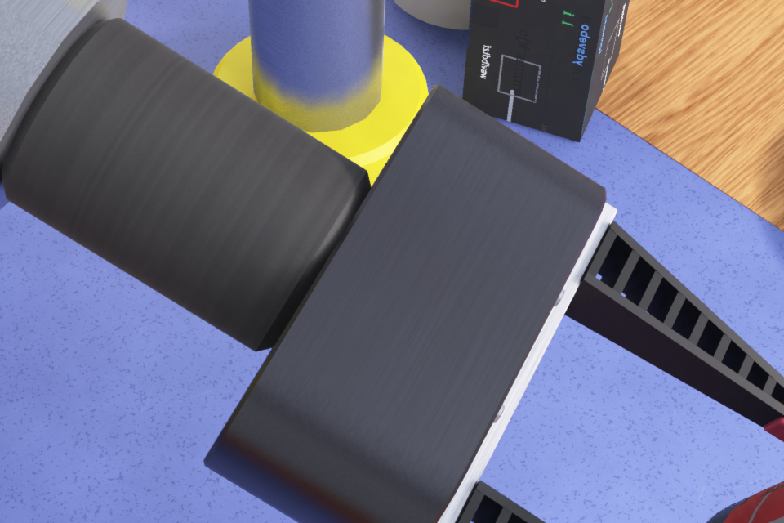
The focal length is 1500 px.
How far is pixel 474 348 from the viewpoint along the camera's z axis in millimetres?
343

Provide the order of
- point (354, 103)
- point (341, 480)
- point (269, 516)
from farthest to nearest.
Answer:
point (354, 103) → point (269, 516) → point (341, 480)

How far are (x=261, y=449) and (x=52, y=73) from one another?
9.8cm

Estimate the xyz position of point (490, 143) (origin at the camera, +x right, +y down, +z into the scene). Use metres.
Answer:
(0.024, -0.029, 0.364)

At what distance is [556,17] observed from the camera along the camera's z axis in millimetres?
723

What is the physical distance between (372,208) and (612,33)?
44.8 centimetres

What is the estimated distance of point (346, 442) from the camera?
1.078 feet

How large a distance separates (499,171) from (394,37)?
1.569ft

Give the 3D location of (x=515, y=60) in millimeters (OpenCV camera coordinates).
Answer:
(62, -101, 753)

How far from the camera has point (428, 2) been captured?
823 mm

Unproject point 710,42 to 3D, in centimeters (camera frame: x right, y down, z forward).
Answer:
(17.7, -12.2, 83.1)

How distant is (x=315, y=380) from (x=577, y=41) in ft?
1.423

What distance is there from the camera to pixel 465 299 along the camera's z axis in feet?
1.136

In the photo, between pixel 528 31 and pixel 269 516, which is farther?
pixel 528 31

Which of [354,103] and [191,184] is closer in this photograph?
[191,184]

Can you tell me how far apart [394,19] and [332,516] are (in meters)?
0.535

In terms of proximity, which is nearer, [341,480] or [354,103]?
[341,480]

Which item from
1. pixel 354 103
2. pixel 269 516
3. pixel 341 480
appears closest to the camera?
pixel 341 480

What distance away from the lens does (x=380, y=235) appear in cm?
34.6

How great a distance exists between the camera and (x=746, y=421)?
67.1 centimetres

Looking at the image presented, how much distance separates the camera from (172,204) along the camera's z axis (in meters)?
0.341

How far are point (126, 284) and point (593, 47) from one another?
0.252m

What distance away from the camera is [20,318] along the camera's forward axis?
27.40 inches
